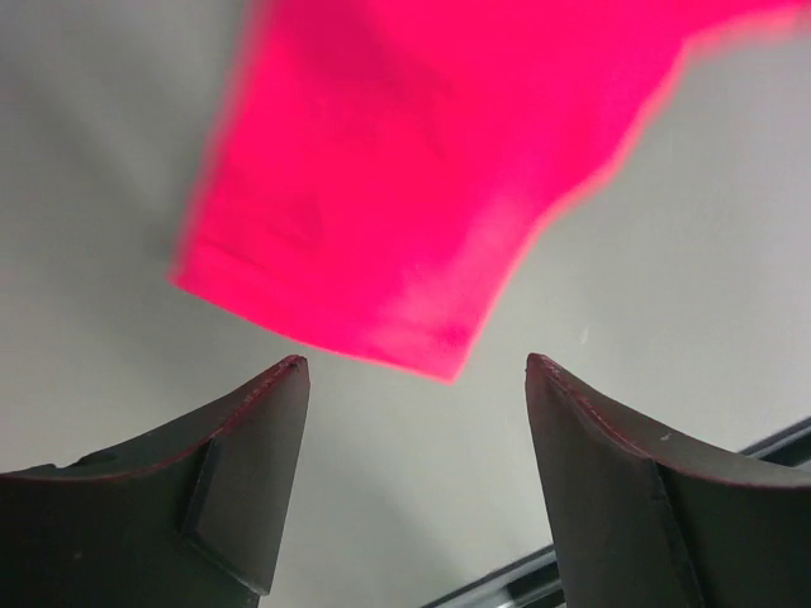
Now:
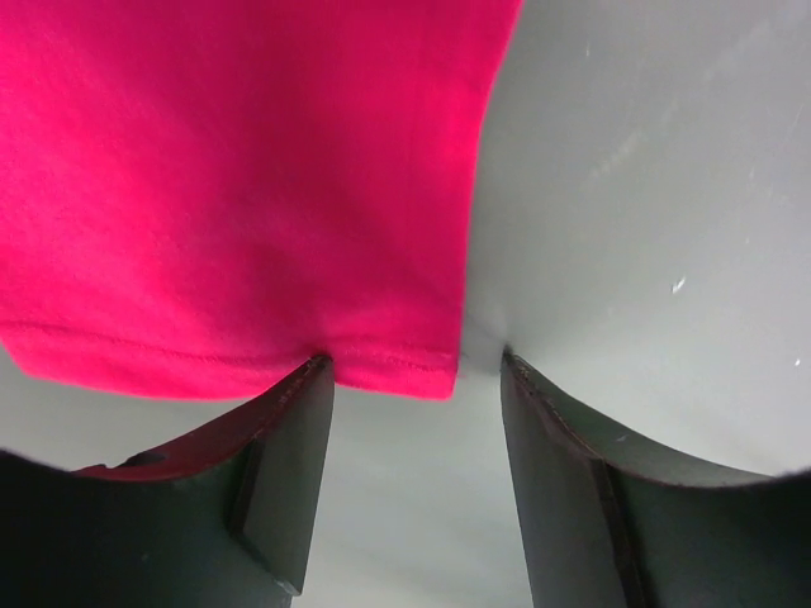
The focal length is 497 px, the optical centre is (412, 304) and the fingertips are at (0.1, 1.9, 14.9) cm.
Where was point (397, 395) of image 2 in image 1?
[415, 373]
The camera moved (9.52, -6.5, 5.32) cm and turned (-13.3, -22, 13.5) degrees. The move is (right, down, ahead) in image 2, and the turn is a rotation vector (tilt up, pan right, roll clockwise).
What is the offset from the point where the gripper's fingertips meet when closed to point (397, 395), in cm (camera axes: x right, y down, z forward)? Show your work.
Same point in image 1: (415, 373)
Lens distortion: small
Corrected for the turn = (415, 373) rotated by (13.3, 22, -13.5) degrees = (618, 231)
Parallax in x = 618 − 397 = 221 px
Pixels from centre = 618 − 412 = 206 px
Depth = (focal length × move right − pixels from centre × move ahead) / parallax = (497 × 9.52 − 206 × 5.32) / 221 = (4731.44 − 1095.92) / 221 = 3635.52 / 221 = 16.5 cm
Right of the camera = (x − centre x) × depth / focal length = (397 − 412) × 16.5 / 497 = -0.5 cm
Down from the camera = (y − centre y) × depth / focal length = (395 − 304) × 16.5 / 497 = 3.0 cm
Offset = (right, down, depth) − fingertips = (-0.5, 3.0, 16.5) − (0.1, 1.9, 14.9) = (-0.6, 1.1, 1.6) cm
Would closing now pinch that exact spot? no
